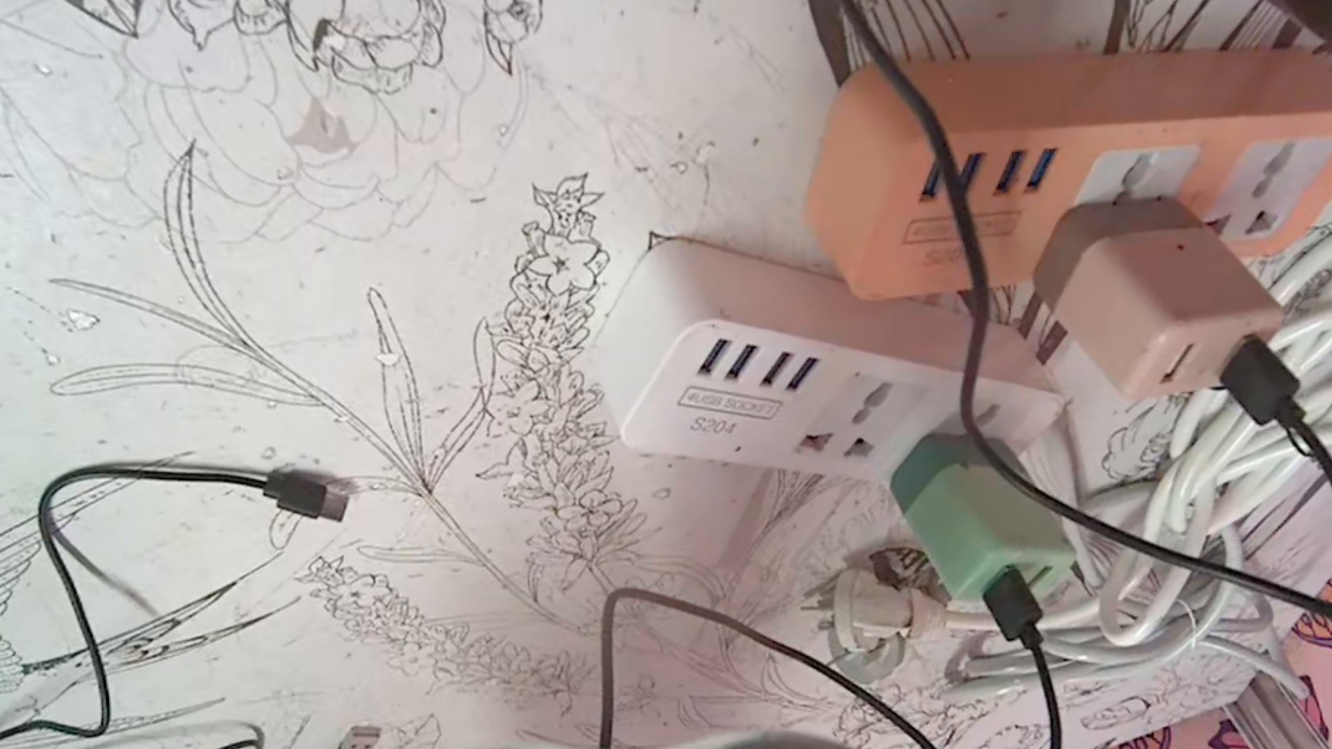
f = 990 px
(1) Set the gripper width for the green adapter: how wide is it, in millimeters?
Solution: 36
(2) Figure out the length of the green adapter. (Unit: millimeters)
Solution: 61
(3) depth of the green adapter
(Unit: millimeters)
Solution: 303
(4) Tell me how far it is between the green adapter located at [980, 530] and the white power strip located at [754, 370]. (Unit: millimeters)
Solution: 89
